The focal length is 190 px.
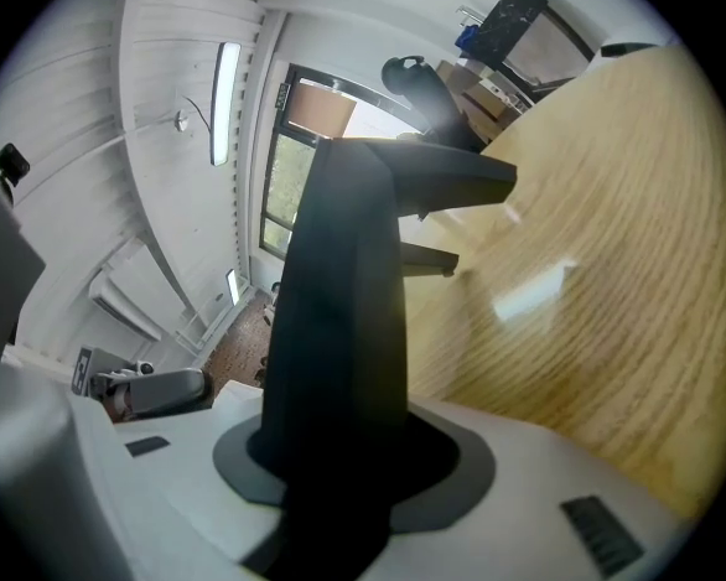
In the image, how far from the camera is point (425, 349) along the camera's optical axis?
0.136 m

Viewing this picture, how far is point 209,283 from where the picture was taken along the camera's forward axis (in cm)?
286.6

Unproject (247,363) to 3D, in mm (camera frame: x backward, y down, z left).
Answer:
(-3480, 1609, 2534)

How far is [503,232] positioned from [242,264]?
4664 mm

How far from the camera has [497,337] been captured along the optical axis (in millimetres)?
84

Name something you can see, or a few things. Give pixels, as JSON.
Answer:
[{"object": "telephone", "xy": [435, 103]}, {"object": "tabletop", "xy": [597, 316]}]

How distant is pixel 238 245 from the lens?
3299 millimetres

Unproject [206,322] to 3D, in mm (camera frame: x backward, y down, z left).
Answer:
(-3037, 651, 3189)

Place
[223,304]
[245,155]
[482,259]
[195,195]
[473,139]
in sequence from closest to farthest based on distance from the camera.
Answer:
[482,259], [473,139], [195,195], [245,155], [223,304]

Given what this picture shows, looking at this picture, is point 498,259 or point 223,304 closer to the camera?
point 498,259

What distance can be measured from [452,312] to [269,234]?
4.001 metres

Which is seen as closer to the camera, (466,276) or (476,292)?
(476,292)

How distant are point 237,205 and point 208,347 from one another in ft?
9.823

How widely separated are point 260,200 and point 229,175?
0.759 meters

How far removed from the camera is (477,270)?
127 millimetres

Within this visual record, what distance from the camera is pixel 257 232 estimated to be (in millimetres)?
3280

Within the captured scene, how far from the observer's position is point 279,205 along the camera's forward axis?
286.5cm

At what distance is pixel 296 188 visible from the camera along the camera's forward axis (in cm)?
257.6
